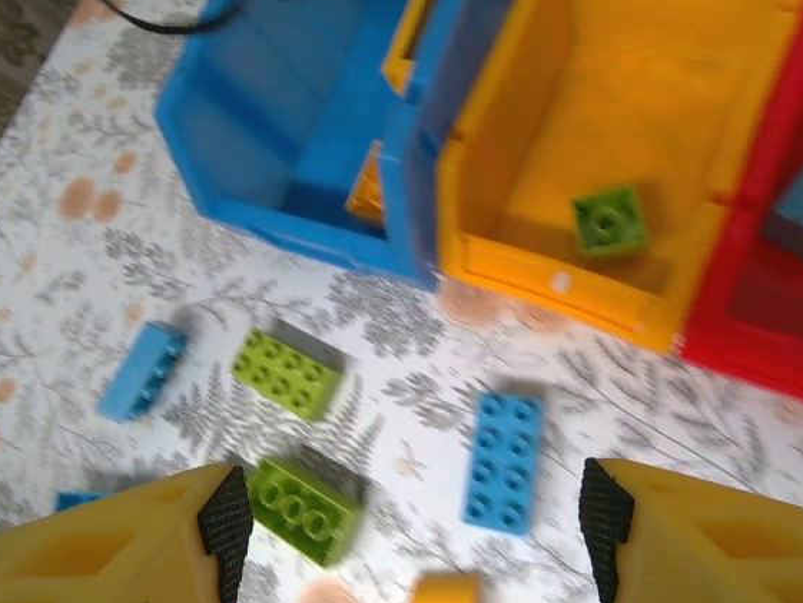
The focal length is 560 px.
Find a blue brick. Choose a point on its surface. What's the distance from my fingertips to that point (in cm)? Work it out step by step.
Where the fingertips would meet: at (414, 487), depth ≈ 9.3 cm
Blue brick: at (504, 459), depth ≈ 26.8 cm
Forward = object depth − fingertip depth = 26.8 − 9.3 = 17.5 cm
Right of the fingertips ≈ 4.5 cm
Down from the fingertips ≈ 5.3 cm
Distance = √(forward² + right² + down²) = √(17.5² + 4.5² + 5.3²) = 18.8 cm
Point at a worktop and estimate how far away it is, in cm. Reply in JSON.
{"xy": [75, 261], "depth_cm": 44.8}
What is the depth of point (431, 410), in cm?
30.8
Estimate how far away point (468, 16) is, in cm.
25.1
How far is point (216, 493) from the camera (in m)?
0.080
